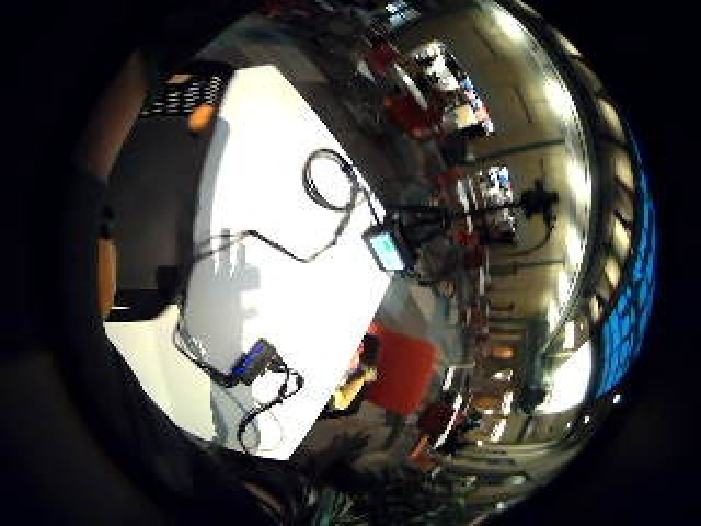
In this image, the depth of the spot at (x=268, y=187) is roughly 0.273 metres.
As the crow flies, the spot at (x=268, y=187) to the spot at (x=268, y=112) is 0.184 metres.
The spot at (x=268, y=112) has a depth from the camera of 0.258 metres.
